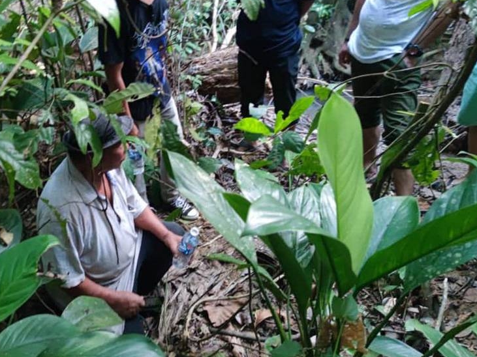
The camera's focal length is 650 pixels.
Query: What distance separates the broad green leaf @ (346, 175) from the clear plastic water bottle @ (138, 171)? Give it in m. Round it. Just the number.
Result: 1.4
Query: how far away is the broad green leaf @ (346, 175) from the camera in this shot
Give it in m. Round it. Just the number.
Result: 1.5
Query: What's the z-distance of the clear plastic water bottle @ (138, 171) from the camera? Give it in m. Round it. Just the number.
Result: 2.8
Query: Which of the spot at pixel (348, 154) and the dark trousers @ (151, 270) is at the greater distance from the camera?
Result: dark trousers @ (151, 270)
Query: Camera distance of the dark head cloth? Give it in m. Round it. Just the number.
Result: 2.1
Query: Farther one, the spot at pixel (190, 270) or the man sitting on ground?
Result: spot at pixel (190, 270)
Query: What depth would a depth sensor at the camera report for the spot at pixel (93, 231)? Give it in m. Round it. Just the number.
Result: 2.3
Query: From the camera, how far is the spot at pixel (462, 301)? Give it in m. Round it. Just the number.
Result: 2.2
